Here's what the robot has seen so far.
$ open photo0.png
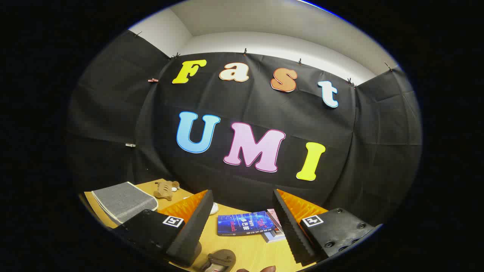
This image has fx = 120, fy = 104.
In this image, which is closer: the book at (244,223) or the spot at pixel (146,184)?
the book at (244,223)
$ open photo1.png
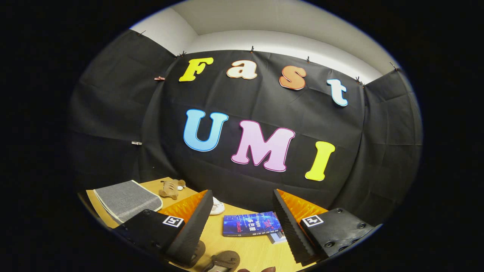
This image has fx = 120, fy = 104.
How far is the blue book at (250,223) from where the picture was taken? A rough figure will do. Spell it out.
forty-six centimetres
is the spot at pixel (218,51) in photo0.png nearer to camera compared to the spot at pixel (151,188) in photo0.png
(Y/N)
N
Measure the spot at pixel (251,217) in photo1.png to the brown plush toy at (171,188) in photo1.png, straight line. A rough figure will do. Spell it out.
fifty-two centimetres
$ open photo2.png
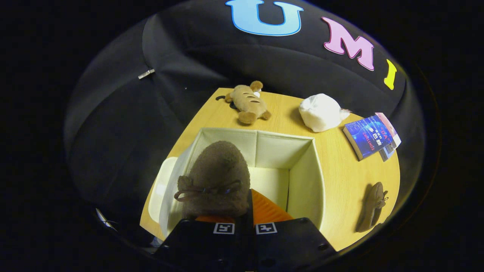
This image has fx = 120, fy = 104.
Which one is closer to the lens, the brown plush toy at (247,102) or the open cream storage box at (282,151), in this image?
the open cream storage box
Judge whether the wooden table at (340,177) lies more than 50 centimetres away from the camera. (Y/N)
N
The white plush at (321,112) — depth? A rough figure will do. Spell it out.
thirty-three centimetres
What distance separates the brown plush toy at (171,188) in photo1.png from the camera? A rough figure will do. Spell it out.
sixty-two centimetres
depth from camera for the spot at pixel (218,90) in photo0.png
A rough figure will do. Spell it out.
eighty-six centimetres
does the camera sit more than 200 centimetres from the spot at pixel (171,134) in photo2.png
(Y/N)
N
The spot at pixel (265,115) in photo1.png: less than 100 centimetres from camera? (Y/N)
Y
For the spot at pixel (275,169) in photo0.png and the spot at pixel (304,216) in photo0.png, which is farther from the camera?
the spot at pixel (275,169) in photo0.png
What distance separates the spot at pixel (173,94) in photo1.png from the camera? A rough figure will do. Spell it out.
ninety-five centimetres
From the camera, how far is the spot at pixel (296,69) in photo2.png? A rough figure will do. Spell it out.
forty-six centimetres
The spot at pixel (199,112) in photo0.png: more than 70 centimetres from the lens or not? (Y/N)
Y
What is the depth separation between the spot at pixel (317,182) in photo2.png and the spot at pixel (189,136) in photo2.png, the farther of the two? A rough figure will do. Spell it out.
twenty-six centimetres
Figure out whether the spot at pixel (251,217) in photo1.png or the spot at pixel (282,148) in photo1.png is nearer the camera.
the spot at pixel (251,217) in photo1.png
